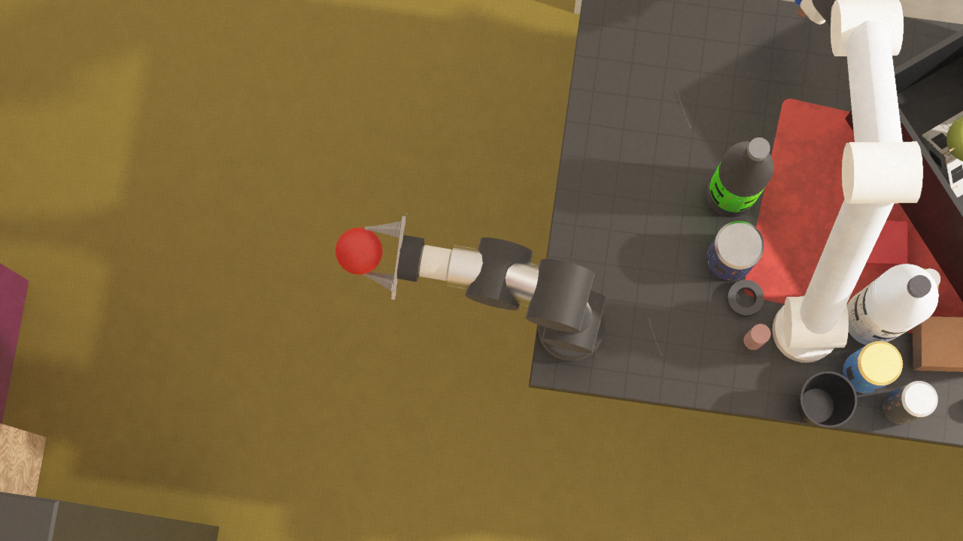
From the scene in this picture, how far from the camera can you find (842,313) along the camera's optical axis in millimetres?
2582

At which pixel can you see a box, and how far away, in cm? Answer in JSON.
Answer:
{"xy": [891, 245], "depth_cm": 271.2}

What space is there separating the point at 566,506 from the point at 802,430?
0.467 m

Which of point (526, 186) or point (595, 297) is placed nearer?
point (595, 297)

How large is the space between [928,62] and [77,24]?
1684mm

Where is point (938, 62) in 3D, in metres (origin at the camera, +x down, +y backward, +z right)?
(-0.319, -2.691, 0.702)

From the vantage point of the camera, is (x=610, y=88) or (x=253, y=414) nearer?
(x=610, y=88)

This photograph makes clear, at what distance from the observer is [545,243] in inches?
132.28

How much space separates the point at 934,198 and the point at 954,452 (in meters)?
0.858

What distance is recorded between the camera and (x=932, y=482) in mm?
3276

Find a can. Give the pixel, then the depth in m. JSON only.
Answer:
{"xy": [735, 250], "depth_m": 2.622}

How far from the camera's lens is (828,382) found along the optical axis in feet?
8.669

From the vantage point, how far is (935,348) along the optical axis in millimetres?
2647

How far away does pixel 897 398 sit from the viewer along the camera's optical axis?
259.2 centimetres

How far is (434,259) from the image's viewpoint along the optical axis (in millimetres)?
2467

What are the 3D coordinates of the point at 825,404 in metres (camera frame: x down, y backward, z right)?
(0.206, -2.688, 0.528)

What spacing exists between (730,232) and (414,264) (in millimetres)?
499

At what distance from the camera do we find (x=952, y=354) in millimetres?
2645

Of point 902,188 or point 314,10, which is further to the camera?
point 314,10
